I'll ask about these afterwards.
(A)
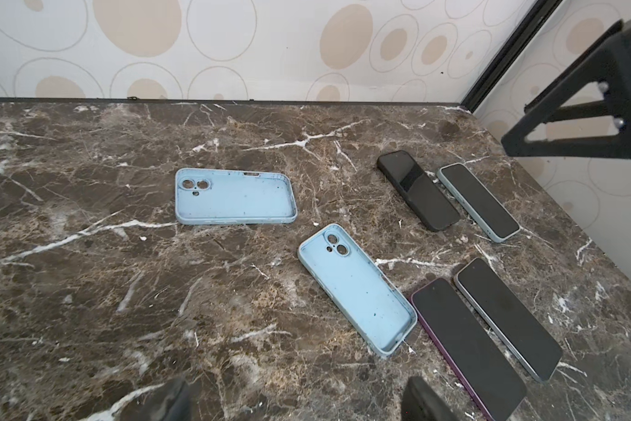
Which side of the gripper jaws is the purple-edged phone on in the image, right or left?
right
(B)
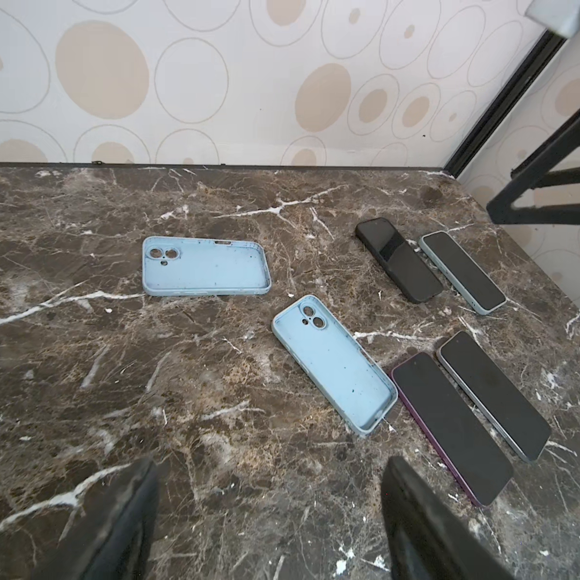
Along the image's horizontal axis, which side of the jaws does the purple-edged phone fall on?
right
